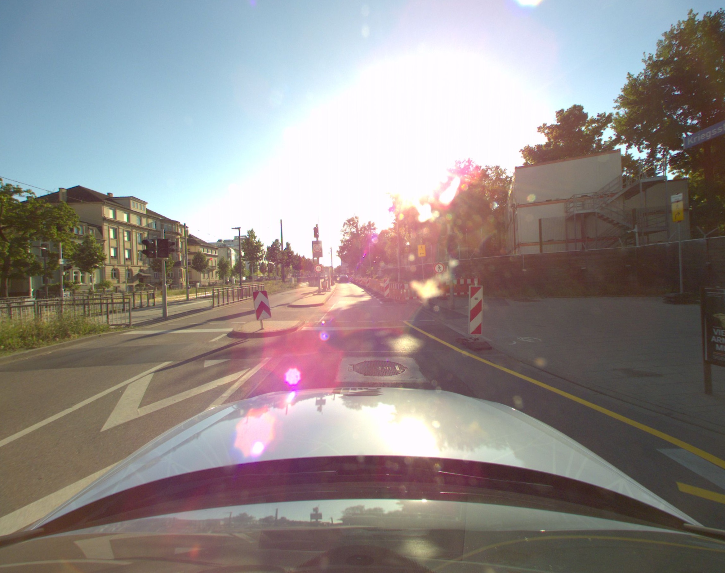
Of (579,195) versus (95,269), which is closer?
(579,195)

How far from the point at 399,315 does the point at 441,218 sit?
26.2 meters

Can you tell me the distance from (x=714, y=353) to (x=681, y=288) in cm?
1155

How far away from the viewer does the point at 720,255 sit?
1016 centimetres

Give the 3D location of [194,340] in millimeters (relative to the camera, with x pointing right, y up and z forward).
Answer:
(-4171, -1318, 7344)

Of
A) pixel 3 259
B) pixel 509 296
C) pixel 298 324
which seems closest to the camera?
pixel 298 324

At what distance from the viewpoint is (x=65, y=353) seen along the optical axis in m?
6.33

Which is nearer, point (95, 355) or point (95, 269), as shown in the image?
point (95, 355)

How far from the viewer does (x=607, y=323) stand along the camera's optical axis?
7.94m

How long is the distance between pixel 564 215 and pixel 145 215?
73822 millimetres

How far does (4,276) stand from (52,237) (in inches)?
239

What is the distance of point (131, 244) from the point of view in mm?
58268

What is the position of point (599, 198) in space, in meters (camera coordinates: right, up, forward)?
(15.71, 5.77, 20.31)

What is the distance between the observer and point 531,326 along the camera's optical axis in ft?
27.1

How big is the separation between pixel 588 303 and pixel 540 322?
4524 mm

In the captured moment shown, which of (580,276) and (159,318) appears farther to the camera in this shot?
(580,276)

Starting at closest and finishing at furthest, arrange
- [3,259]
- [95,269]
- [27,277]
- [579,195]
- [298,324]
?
1. [298,324]
2. [579,195]
3. [95,269]
4. [3,259]
5. [27,277]

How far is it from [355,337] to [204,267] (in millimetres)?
46298

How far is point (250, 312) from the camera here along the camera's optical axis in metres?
13.3

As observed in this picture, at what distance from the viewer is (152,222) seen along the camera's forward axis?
213 ft

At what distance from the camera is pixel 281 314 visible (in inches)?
470

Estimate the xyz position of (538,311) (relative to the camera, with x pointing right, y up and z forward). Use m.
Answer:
(5.97, -0.82, 10.52)

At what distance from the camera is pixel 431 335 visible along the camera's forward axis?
24.8 feet
